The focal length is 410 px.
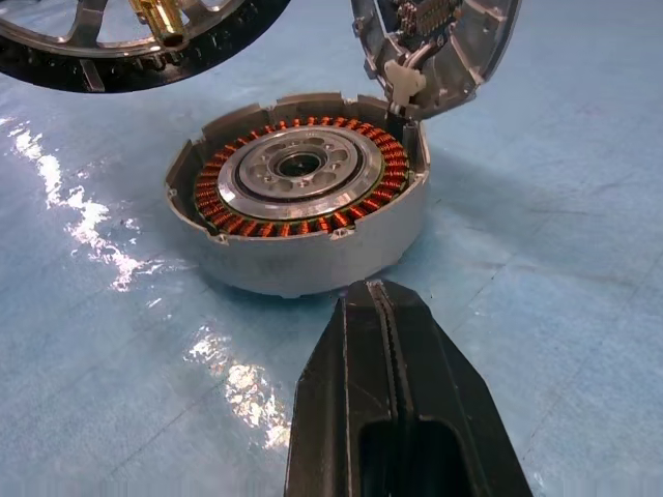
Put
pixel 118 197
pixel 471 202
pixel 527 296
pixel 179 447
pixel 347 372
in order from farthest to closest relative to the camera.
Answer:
pixel 118 197 > pixel 471 202 > pixel 527 296 > pixel 179 447 > pixel 347 372

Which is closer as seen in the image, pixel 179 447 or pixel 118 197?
pixel 179 447

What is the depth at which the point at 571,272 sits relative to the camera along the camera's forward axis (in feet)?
0.456

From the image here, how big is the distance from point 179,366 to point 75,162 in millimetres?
171

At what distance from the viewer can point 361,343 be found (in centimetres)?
7.1

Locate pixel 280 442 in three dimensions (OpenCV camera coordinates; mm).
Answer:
(-13, 53, 113)

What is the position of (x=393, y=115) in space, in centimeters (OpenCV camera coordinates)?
(2.7, -5.5, 16.8)

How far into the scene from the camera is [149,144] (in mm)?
241

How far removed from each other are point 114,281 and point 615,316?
18.0 cm

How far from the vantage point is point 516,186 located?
0.173m

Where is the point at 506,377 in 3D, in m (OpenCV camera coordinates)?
(0.052, 0.037, 0.117)

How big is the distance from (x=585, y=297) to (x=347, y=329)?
99 mm

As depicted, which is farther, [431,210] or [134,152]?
[134,152]

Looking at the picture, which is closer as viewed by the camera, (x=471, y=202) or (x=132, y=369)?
(x=132, y=369)

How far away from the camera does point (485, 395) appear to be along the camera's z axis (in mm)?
65

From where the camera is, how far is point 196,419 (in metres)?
0.120

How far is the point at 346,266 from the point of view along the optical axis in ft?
0.416

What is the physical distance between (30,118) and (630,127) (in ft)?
1.231

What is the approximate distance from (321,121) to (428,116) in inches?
1.94

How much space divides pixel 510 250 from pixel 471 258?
0.015 m

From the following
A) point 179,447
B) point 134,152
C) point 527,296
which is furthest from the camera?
point 134,152

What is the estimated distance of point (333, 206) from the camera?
135 millimetres

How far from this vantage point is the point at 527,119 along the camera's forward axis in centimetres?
21.0
